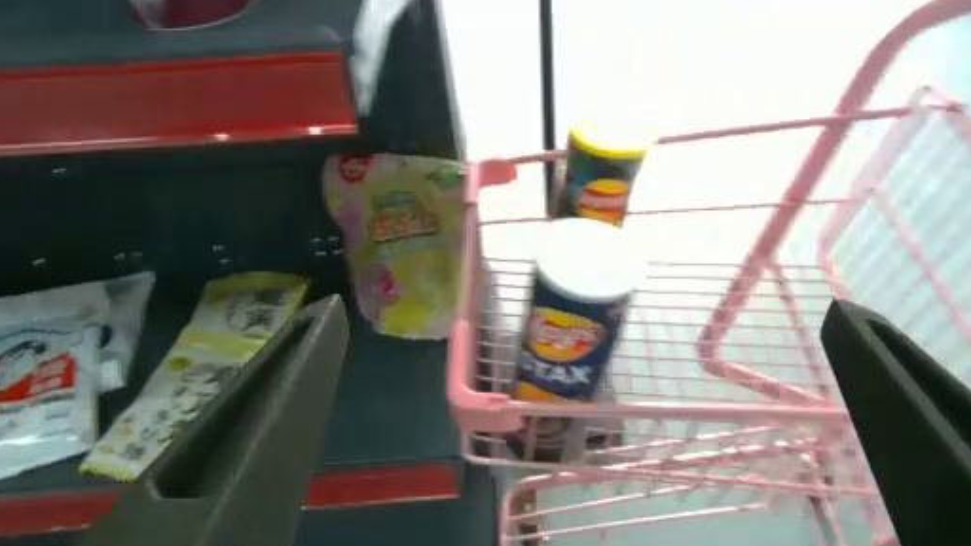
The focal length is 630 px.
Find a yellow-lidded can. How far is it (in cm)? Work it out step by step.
Position in the image: (604, 173)
Opposite edges: (566, 165), (635, 179)
Apparent size = sqrt((635 - 566)**2 + (179 - 165)**2) = 70 px
Physical size ~ 5.5 cm
Depth = focal length * physical size / apparent size = 630 * 5.5 / 70 = 49.5 cm
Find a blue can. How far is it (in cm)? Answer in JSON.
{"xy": [577, 330], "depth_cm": 39.5}
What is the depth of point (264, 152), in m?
0.68
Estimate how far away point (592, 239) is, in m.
0.39
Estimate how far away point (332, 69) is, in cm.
32.4
